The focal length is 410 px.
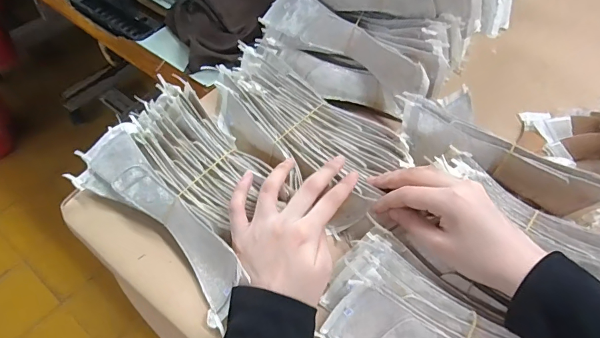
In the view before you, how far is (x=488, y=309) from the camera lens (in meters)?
0.343

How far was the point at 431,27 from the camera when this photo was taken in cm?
45.3

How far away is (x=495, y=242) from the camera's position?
1.047 feet

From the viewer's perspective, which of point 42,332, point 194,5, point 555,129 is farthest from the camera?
point 42,332

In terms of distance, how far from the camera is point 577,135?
0.492 meters

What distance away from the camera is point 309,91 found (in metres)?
0.478

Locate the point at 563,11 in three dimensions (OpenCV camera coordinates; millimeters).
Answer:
(401, -238, 653)

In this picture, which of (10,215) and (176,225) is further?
(10,215)

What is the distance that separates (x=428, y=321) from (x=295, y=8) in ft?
1.174

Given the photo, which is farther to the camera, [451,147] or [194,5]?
[194,5]

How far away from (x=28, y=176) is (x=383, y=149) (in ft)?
4.014

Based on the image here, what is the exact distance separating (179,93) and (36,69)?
1.091 metres

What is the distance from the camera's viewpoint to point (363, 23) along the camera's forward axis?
48.2 cm

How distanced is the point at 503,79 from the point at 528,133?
0.421 ft

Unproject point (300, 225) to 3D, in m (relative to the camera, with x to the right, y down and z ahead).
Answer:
(0.000, 0.046, 0.330)

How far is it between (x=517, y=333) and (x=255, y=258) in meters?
0.215

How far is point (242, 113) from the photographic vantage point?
1.379 feet

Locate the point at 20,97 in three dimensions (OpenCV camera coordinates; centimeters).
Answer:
(-87.6, -22.3, 124.8)

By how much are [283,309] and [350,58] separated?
31.0 centimetres

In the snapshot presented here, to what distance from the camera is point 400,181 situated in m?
0.369

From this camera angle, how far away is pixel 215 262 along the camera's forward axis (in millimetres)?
360

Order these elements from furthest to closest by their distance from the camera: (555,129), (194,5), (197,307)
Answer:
1. (194,5)
2. (555,129)
3. (197,307)

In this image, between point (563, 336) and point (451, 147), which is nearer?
point (563, 336)
